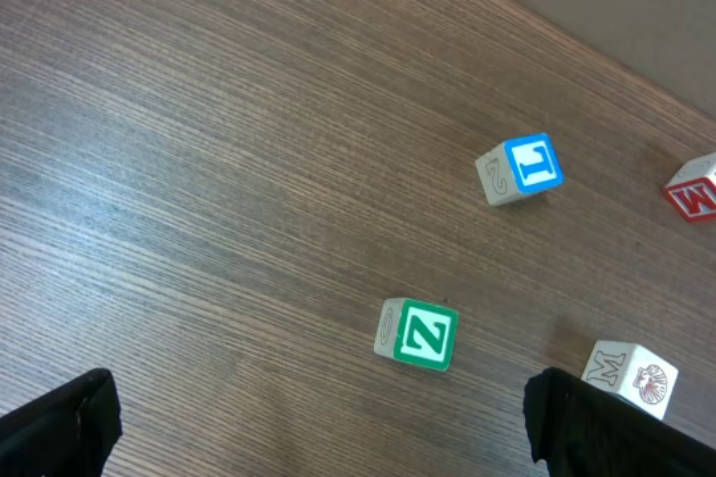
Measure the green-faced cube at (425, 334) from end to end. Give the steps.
True span ≈ 3.8 cm
Endpoints: (380, 323), (452, 341)
Span in pixels = √((452 − 380)² + (341 − 323)²) = 74 px
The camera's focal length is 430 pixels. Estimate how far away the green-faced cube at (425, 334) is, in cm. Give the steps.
Distance = focal length × true span ÷ span in pixels = 430 × 3.8 ÷ 74 = 22.1 cm
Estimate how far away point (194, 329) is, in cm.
21.9
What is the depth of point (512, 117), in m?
0.28
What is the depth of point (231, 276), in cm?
22.8
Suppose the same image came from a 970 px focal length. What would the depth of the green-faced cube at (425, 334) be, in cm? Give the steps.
Distance = focal length × true span ÷ span in pixels = 970 × 3.8 ÷ 74 = 49.8 cm
